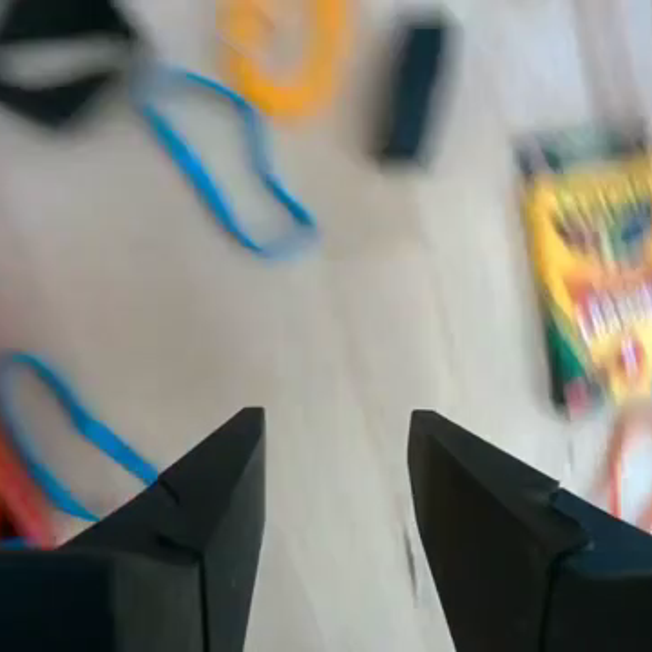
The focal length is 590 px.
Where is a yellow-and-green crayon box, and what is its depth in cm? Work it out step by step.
Location: (596, 192)
Endpoints: (587, 129), (625, 400)
Span in the image = √((625 − 587)² + (400 − 129)²) = 274 px
Physical span ≈ 11.8 cm
Distance = focal length × physical span / span in the image = 590 × 11.8 / 274 = 25.4 cm
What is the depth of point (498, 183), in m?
0.24
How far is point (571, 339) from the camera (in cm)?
24.1
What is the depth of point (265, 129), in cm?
20.6
